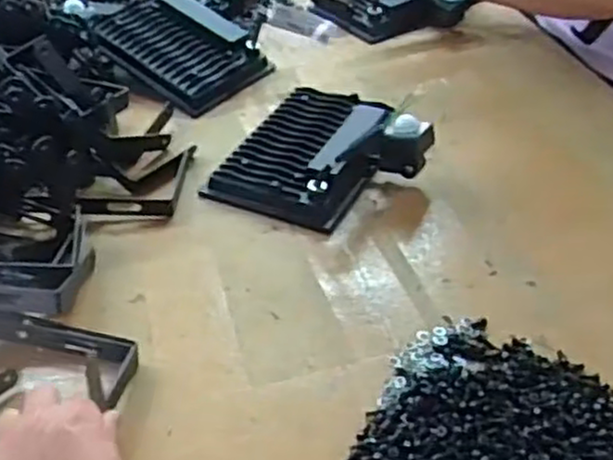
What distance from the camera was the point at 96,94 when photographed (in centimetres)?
66.1

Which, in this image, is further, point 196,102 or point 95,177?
point 196,102

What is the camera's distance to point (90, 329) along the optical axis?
1.802 ft

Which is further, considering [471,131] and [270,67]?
[270,67]

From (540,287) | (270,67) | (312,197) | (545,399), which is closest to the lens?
(545,399)

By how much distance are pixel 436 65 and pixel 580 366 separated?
0.44 m

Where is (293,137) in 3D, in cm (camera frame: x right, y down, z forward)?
(-1.2, -8.6, 69.1)

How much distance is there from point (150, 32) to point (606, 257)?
53.4 centimetres

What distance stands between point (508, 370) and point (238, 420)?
0.18 m

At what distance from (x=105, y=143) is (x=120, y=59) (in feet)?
0.53

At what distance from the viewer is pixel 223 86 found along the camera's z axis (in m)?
0.79

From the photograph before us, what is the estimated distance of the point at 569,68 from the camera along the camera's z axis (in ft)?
2.71

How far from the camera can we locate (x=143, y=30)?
0.83 metres

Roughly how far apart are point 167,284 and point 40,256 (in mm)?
103

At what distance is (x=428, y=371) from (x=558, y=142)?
31.6 centimetres

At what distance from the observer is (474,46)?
0.86 meters

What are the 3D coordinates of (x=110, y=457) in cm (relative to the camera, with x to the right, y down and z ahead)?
(-10.6, 12.4, 39.8)

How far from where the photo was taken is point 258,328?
0.54 meters

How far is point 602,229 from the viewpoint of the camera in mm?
603

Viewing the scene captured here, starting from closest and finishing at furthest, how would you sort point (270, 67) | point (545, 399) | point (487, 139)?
point (545, 399) < point (487, 139) < point (270, 67)

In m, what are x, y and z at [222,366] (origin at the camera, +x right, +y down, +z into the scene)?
(-0.059, 0.096, 0.516)

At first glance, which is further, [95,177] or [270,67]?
[270,67]

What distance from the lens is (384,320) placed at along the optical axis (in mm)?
545
